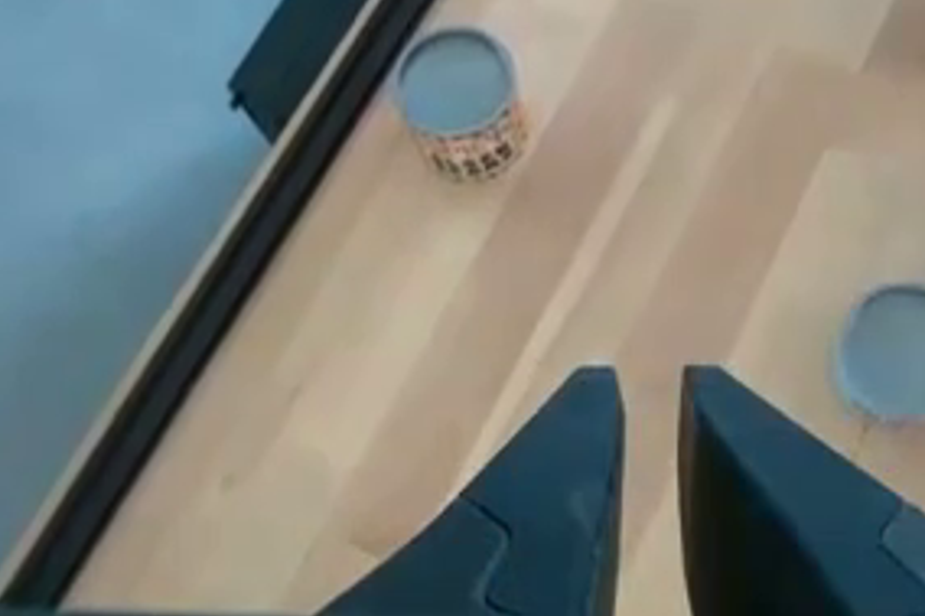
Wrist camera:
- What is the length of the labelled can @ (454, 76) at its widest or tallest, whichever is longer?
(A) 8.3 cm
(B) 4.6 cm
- (A)
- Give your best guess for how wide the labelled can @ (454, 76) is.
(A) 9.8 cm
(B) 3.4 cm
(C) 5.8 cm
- (C)
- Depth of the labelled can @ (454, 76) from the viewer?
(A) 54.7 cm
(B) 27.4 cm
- (A)
